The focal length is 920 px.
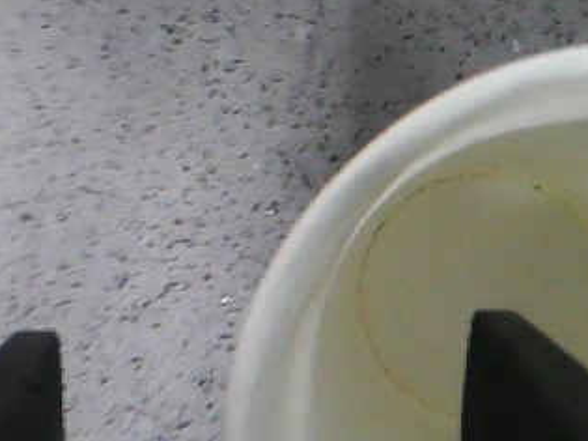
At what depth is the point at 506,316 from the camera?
120 millimetres

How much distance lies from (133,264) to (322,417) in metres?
0.099

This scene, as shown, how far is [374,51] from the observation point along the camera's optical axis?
228mm

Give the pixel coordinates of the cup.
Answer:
[581,357]

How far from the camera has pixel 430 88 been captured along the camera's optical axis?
22.8 centimetres

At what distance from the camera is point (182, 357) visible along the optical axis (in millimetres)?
235

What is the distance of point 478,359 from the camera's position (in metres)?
0.115

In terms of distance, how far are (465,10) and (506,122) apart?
12.1 centimetres

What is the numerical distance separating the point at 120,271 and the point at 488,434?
0.142 meters

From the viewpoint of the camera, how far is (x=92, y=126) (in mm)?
234

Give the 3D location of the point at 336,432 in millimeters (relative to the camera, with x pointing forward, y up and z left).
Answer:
(167, -37, -8)

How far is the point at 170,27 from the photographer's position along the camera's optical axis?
231 millimetres

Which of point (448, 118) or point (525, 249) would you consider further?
point (525, 249)

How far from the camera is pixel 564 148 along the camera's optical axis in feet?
0.535

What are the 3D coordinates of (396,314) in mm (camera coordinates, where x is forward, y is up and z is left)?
(231, -23, -25)

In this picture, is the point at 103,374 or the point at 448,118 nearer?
the point at 448,118

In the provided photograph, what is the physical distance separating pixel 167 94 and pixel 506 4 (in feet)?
0.288
